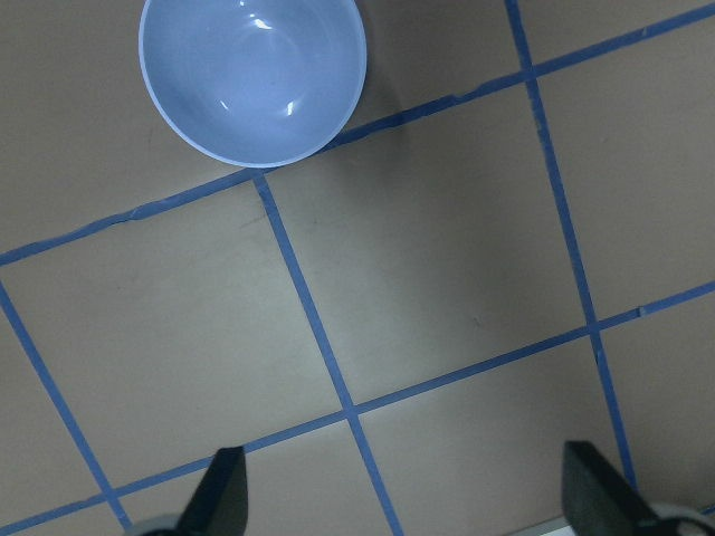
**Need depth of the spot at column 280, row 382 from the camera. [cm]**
I'd say 47.6 centimeters.

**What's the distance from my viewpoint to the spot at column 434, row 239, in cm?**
The camera is 45.5 centimeters from the spot at column 434, row 239.

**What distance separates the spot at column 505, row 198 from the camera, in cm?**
It's about 45.1 centimeters away.

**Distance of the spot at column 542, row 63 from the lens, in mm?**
Around 428 millimeters.

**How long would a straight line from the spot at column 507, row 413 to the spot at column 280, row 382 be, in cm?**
It's about 21.9 centimeters.

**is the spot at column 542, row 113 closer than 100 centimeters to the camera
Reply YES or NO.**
YES

